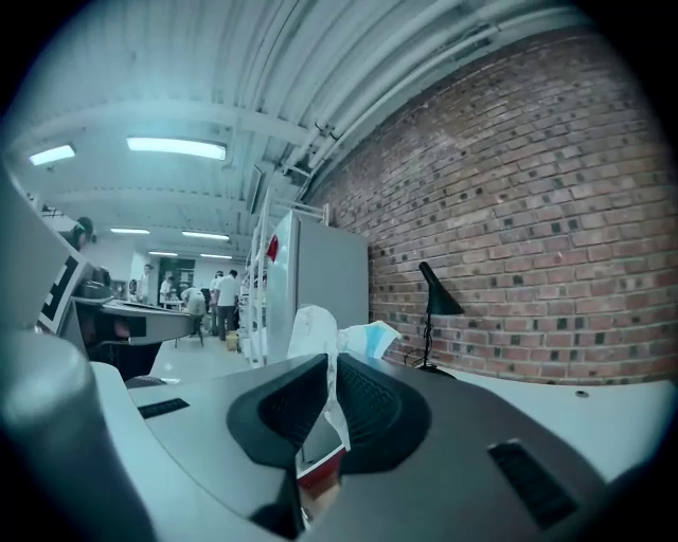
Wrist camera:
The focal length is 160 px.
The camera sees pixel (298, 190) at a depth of 81.8 inches.
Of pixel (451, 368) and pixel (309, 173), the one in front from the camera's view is pixel (451, 368).
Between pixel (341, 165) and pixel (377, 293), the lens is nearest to pixel (377, 293).
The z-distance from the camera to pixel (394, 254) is 37.4 inches.
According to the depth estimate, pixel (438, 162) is 27.5 inches from the camera.
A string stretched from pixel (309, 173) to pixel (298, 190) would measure 17.2 inches.
